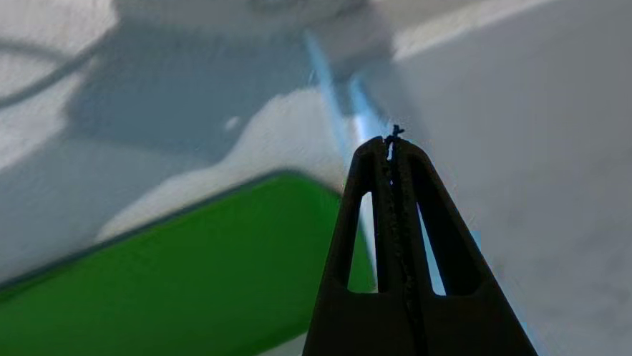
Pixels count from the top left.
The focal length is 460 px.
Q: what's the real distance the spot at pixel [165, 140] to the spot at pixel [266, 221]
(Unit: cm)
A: 10.3 centimeters
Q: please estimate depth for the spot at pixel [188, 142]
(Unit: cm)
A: 31.4 centimeters
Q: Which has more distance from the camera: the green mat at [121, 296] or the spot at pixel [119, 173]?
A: The green mat at [121, 296]
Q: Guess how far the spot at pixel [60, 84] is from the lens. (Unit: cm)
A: 26.0 centimeters
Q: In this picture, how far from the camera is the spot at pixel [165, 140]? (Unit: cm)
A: 30.7 centimeters
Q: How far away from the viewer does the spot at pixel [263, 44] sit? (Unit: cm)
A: 28.0 centimeters
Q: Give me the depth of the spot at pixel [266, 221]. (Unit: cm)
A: 36.8 centimeters
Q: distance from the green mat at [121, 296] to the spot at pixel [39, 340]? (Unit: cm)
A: 6.6 centimeters
